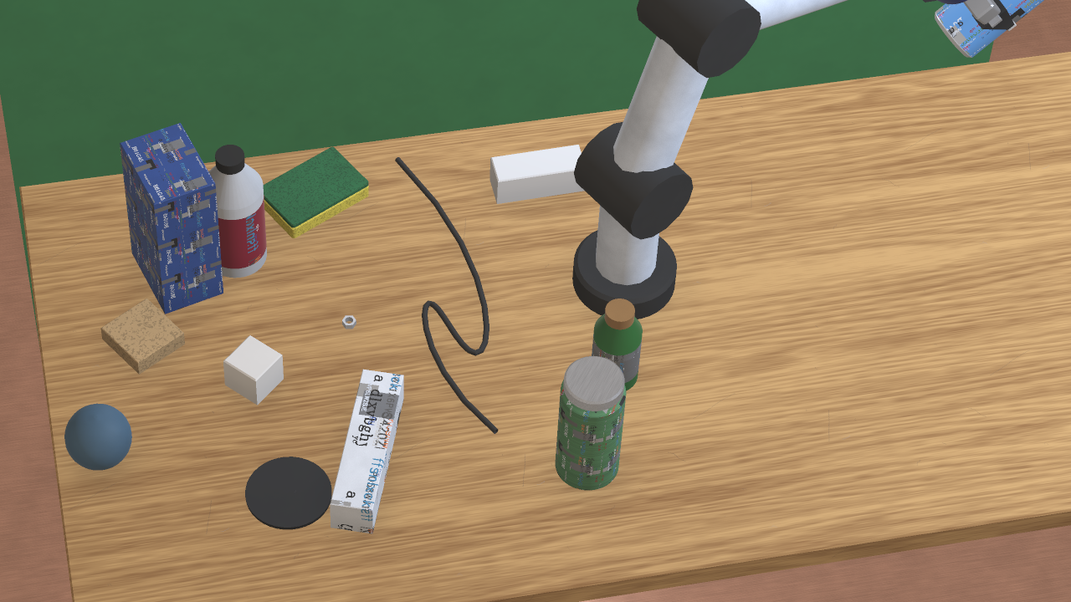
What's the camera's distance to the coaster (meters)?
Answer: Around 2.90 m.
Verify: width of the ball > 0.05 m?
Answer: Yes
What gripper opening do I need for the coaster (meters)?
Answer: About 0.09 m across.
